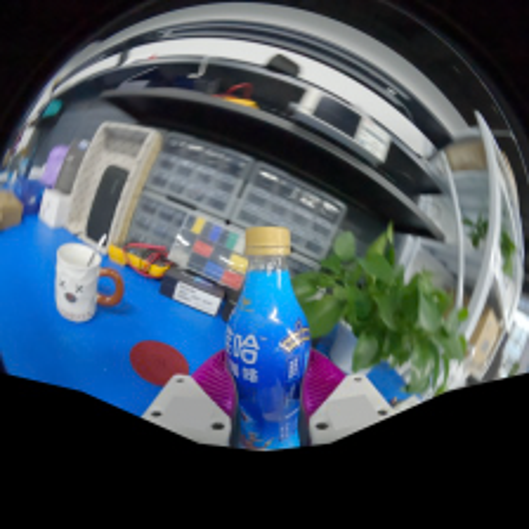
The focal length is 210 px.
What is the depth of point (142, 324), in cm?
28.8
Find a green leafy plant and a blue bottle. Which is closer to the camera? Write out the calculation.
Green leafy plant: pixel (393, 319), depth ≈ 26.2 cm
Blue bottle: pixel (268, 334), depth ≈ 9.6 cm
Depths: 9.6 < 26.2
Closer: blue bottle
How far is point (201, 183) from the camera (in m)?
0.501
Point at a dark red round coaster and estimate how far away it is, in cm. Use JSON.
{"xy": [154, 362], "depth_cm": 22.8}
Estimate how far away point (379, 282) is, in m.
0.427
